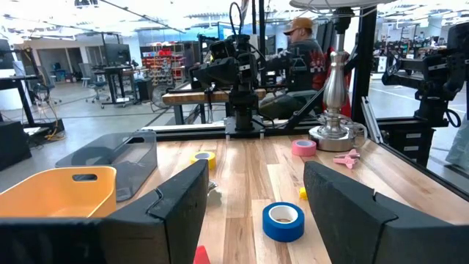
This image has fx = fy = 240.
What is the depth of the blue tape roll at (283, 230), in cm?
36.9
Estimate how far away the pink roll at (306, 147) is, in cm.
65.0
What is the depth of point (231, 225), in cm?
40.0
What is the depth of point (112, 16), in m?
4.473
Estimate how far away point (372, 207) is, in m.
0.065
